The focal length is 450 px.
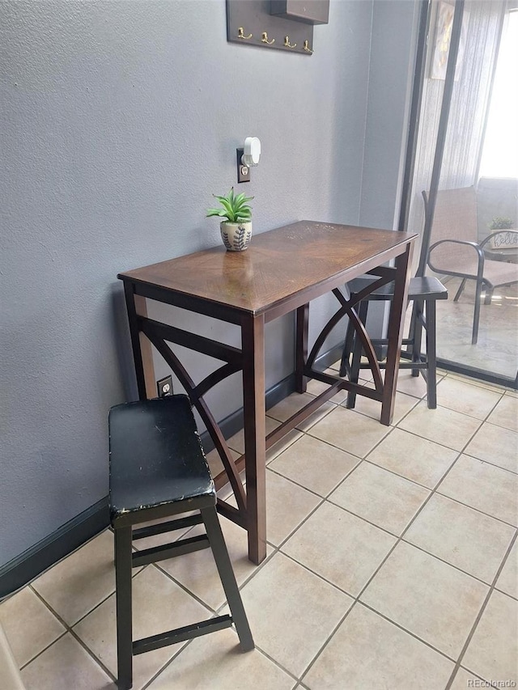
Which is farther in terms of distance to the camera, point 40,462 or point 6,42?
point 40,462

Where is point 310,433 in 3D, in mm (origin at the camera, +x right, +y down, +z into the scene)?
(244, 422, 2121)

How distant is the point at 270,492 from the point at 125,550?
857 mm

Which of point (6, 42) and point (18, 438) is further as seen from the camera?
point (18, 438)

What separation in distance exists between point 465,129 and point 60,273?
2.11m

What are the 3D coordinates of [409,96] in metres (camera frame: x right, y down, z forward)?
(0.74, -1.23, 2.21)

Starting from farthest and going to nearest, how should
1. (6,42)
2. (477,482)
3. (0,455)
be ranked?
(477,482) > (0,455) > (6,42)

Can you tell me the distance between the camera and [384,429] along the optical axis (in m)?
2.14

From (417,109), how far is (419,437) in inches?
63.7

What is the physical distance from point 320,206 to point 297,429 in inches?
44.0

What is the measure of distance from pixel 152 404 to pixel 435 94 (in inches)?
82.9

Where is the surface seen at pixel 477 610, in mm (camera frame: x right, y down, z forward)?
(648, 788, 1328)

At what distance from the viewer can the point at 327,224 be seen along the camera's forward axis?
2049mm

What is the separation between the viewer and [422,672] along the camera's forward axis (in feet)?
3.85

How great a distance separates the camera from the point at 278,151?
1912 mm

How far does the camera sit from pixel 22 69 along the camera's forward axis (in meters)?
1.09

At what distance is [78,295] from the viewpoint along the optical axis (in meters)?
1.35

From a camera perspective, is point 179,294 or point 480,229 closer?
point 179,294

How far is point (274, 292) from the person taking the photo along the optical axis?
1244 mm

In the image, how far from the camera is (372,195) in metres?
2.44

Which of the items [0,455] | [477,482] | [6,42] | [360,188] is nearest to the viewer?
[6,42]

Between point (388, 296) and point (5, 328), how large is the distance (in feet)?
5.14

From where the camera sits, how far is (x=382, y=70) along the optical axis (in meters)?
2.22
